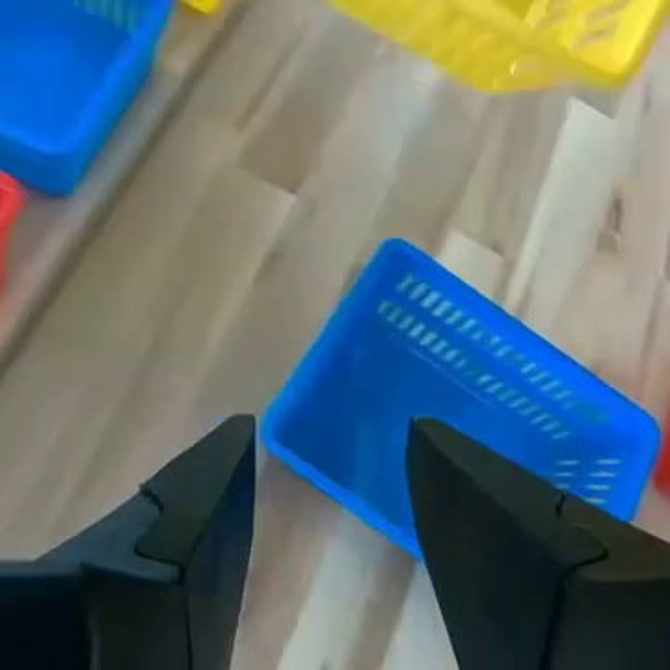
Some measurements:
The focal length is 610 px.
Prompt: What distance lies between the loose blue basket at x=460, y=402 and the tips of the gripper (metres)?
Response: 0.226 metres

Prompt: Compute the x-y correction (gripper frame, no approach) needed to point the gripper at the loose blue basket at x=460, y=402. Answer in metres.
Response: right: 0.081 metres and down: 0.085 metres

